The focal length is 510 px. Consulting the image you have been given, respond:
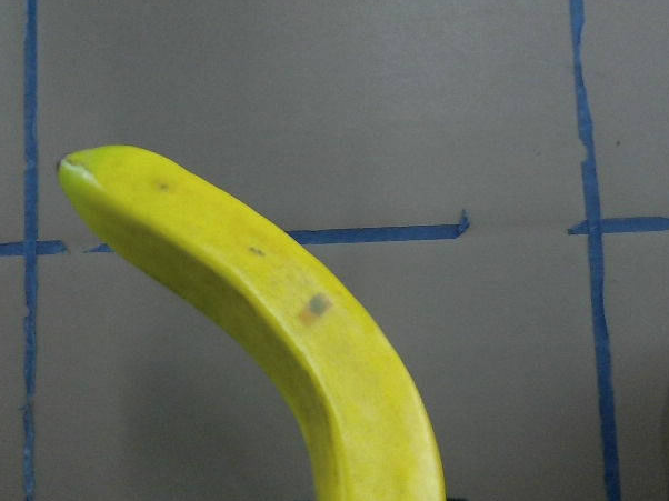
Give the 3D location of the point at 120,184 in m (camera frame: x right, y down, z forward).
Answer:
(-0.064, -0.020, 0.153)

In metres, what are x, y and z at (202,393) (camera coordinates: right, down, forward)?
(-0.091, 0.099, 0.354)

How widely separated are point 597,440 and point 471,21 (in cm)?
30.1

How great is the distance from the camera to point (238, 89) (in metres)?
0.370

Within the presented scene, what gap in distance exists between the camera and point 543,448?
34.3 centimetres

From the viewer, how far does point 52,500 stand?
0.352 metres

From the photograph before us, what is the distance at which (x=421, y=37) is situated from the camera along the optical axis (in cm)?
36.8

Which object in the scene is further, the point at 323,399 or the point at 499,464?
the point at 499,464

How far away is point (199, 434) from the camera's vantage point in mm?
352

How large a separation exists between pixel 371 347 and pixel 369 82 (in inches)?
10.75

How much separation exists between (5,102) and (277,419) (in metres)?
0.304

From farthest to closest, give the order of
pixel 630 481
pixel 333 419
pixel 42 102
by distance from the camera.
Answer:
pixel 42 102 > pixel 630 481 > pixel 333 419

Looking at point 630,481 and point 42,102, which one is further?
point 42,102

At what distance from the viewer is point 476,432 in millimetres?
345

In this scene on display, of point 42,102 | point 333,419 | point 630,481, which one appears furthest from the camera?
point 42,102

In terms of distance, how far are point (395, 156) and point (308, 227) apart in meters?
0.079

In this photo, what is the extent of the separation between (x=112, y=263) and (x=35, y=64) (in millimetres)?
161

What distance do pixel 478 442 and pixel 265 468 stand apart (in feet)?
0.476

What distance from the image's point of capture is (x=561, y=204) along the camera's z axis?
35.4cm

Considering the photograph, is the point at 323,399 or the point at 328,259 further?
the point at 328,259

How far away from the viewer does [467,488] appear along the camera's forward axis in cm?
34.2

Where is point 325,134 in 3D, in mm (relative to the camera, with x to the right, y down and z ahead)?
(-7, -82, 365)

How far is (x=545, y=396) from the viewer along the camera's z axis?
0.345 meters
